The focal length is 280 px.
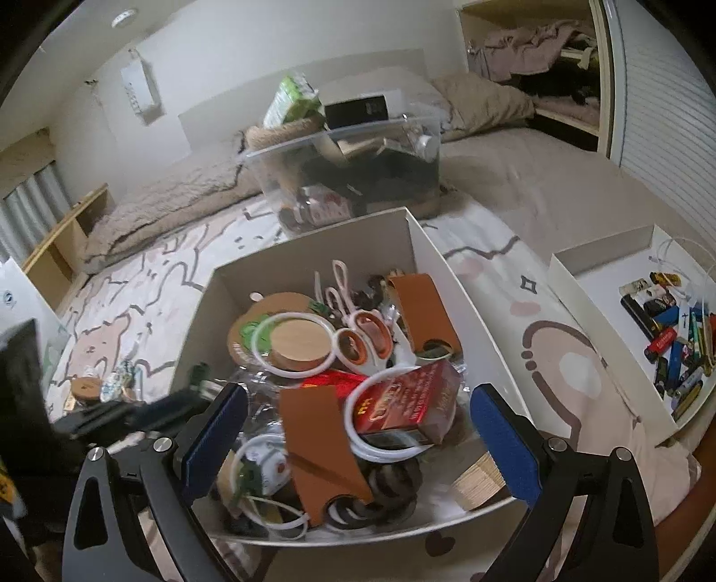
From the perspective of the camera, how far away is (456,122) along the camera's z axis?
0.74 metres

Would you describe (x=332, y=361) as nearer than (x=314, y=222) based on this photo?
Yes

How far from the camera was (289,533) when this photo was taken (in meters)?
0.18

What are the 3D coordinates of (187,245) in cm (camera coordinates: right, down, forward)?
(-49.5, -17.9, 66.4)

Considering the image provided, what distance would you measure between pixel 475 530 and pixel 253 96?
1424mm

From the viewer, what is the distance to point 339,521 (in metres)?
0.15

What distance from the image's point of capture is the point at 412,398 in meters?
0.17

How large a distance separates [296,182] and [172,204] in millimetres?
641

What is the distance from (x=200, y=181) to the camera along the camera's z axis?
0.77 m

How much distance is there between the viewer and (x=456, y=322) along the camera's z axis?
240mm

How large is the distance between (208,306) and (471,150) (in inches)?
31.37

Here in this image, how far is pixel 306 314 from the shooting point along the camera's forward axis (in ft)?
0.95

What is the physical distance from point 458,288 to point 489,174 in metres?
0.52

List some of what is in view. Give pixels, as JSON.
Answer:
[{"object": "white ring", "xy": [381, 416]}]

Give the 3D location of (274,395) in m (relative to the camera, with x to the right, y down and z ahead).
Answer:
(-0.076, 0.077, 0.230)

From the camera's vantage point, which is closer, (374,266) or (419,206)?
(374,266)

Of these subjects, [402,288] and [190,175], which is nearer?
[402,288]

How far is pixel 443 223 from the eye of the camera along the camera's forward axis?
468mm
